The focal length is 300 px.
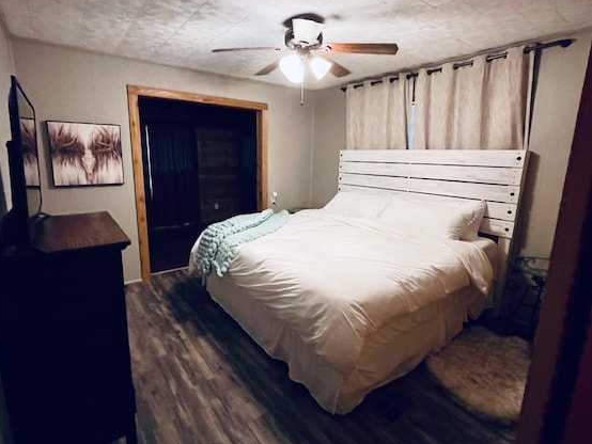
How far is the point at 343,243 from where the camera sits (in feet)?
8.04

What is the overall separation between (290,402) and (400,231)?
5.51ft

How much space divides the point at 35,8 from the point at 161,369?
2.53 meters

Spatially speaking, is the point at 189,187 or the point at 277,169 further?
the point at 189,187

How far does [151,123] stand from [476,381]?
5.38 metres

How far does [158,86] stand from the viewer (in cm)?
306

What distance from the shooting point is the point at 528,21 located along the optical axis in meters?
2.11

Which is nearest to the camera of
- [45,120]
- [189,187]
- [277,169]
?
[45,120]

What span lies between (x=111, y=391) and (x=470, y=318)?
2.67m

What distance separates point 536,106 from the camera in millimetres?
2544

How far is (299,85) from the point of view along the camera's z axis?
418cm

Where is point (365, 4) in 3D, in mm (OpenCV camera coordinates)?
(434, -1366, 1842)

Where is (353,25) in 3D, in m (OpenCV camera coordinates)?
(0.41, -1.43, 2.13)

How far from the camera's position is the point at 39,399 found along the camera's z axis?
112 cm

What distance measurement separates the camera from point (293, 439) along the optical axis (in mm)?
1571

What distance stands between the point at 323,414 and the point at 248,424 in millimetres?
412

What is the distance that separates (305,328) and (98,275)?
1041 millimetres

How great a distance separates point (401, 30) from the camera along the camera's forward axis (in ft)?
7.36

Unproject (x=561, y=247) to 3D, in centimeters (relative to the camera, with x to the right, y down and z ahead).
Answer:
(31, 3, 36)

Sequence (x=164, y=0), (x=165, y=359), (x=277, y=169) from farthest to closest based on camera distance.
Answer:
(x=277, y=169), (x=165, y=359), (x=164, y=0)

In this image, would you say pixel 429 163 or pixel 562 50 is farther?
pixel 429 163

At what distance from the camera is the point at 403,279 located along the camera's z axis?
1.82m

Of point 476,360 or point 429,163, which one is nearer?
point 476,360
